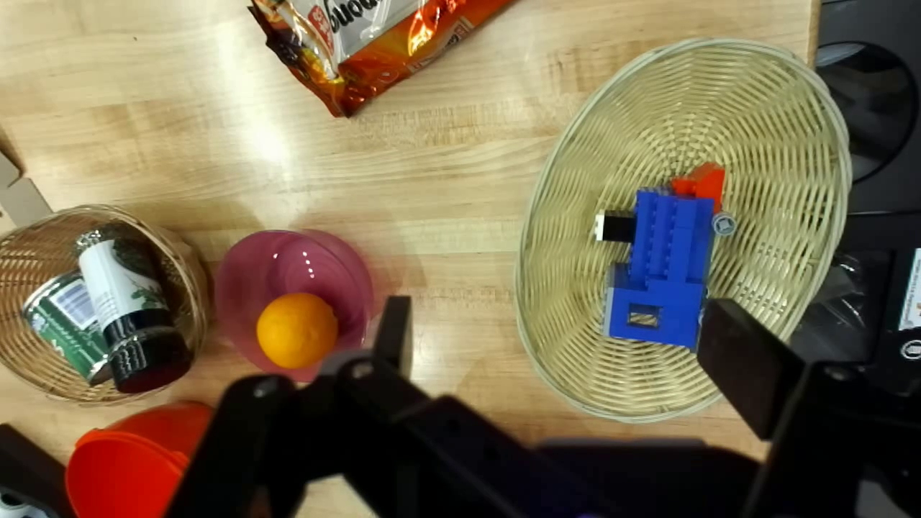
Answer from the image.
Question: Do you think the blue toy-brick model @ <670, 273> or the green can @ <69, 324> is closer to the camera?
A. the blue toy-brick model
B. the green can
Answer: A. the blue toy-brick model

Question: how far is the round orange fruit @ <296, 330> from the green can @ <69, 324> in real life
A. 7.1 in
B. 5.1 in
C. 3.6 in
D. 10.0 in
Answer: A. 7.1 in

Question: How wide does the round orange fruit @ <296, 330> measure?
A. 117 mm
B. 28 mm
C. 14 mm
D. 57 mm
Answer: D. 57 mm

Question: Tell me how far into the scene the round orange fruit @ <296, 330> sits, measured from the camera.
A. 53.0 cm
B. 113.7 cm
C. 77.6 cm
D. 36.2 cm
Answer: D. 36.2 cm

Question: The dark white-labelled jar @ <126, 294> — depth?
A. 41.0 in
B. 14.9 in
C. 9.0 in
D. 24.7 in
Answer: B. 14.9 in

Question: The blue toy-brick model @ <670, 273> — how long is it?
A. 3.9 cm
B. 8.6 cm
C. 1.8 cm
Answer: B. 8.6 cm

